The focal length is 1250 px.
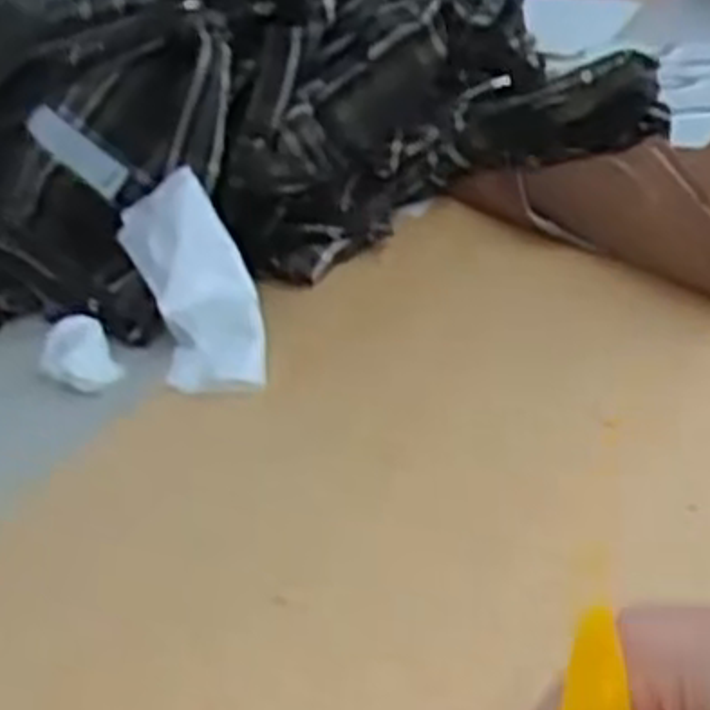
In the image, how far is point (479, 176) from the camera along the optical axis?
923mm

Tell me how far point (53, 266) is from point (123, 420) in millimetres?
147

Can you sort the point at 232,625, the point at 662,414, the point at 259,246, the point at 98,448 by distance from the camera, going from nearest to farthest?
the point at 232,625
the point at 662,414
the point at 98,448
the point at 259,246

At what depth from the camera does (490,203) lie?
919 millimetres

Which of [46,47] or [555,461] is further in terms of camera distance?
[46,47]

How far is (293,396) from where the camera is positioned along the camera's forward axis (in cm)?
76.9

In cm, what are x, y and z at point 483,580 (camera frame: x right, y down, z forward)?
(6.5, 11.6, 62.8)

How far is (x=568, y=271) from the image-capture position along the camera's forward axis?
0.84 metres

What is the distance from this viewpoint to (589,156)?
895mm

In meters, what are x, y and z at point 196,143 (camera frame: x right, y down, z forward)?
(-0.102, -0.136, 0.838)

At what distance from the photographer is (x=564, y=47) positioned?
1278mm

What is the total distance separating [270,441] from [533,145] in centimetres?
31.8

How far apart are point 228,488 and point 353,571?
4.18 inches

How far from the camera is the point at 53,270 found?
2.937 ft

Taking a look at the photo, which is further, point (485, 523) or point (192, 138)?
point (192, 138)

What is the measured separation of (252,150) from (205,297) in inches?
4.29

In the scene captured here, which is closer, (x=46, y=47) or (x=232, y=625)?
(x=232, y=625)

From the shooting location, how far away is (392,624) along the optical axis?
2.008 feet

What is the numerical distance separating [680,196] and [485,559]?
0.971ft

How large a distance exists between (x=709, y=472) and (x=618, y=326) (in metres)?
0.14

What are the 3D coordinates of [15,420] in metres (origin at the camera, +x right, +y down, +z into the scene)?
(-0.225, 0.044, 0.854)

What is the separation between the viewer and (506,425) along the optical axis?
2.365ft

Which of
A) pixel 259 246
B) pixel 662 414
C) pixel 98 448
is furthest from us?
pixel 259 246
